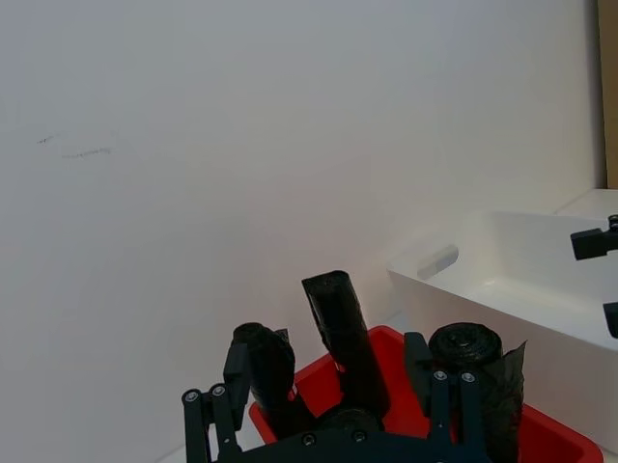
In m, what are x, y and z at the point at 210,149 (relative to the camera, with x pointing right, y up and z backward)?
(-0.114, 0.087, -0.430)

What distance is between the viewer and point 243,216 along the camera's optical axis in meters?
0.46

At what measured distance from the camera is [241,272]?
0.46 metres

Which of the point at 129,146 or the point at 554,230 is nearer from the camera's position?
the point at 129,146

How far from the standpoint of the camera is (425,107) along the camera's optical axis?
0.56 m

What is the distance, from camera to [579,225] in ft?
1.46

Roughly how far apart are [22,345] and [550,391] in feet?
1.62

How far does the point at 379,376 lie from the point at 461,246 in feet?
0.82

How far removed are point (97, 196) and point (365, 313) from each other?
1.240 ft

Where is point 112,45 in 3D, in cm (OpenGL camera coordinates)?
(-19.8, 18.0, -37.6)

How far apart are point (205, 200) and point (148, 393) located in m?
0.23

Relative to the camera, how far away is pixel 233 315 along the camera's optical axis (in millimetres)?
465

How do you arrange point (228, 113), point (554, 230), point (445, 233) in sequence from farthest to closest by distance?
1. point (445, 233)
2. point (554, 230)
3. point (228, 113)

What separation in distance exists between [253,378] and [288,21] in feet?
1.30

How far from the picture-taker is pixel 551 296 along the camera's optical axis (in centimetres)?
50.1

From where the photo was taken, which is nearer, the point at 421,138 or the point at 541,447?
the point at 541,447

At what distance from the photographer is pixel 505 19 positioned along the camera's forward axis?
2.003ft

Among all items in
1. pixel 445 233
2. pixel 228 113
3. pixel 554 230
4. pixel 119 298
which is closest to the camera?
pixel 119 298

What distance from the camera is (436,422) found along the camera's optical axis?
0.14 metres

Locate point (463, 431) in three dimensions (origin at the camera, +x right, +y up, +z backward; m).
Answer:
(0.056, -0.076, -0.138)

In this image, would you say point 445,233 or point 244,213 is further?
point 445,233

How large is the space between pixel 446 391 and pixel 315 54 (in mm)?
430

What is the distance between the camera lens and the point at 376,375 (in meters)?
0.39
